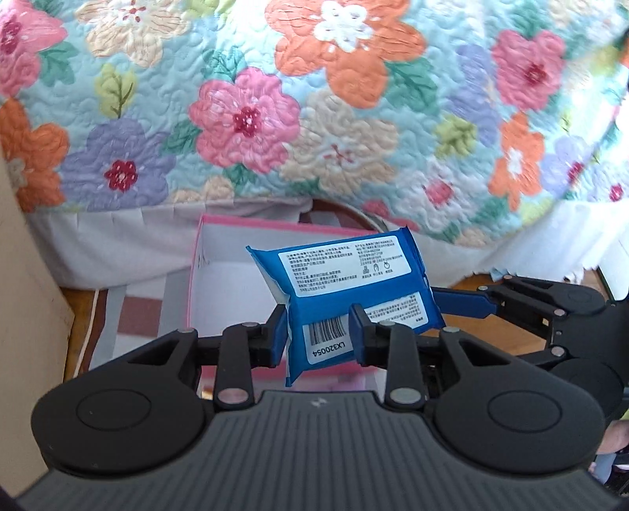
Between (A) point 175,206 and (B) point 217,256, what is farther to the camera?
(B) point 217,256

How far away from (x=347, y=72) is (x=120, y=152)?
289 millimetres

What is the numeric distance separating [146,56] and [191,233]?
0.28 metres

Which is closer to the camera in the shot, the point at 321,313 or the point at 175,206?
the point at 321,313

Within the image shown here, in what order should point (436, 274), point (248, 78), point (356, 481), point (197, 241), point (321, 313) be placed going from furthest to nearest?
point (436, 274) → point (197, 241) → point (248, 78) → point (321, 313) → point (356, 481)

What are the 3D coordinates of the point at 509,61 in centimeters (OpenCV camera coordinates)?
(27.7, -25.6, 29.3)

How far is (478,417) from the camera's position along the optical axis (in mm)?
47

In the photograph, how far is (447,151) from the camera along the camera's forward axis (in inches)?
13.95

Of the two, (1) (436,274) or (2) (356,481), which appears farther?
(1) (436,274)

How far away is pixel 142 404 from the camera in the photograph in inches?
1.96

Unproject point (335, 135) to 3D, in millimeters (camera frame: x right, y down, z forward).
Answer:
(24, -130, 349)

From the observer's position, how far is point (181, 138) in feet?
1.16

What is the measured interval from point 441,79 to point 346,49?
0.12m

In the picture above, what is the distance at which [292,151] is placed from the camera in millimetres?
376

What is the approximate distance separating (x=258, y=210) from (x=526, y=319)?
0.42m

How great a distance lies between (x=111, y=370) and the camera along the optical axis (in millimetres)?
57

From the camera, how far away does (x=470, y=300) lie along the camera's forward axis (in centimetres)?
17.8

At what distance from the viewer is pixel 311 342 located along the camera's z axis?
0.453 feet

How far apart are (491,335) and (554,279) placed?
0.679 feet

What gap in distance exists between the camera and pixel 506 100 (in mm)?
345

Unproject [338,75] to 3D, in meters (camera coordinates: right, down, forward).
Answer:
(0.026, -0.183, 0.288)

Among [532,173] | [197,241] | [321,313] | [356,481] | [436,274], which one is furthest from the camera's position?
[436,274]

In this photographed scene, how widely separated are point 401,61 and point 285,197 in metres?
0.27
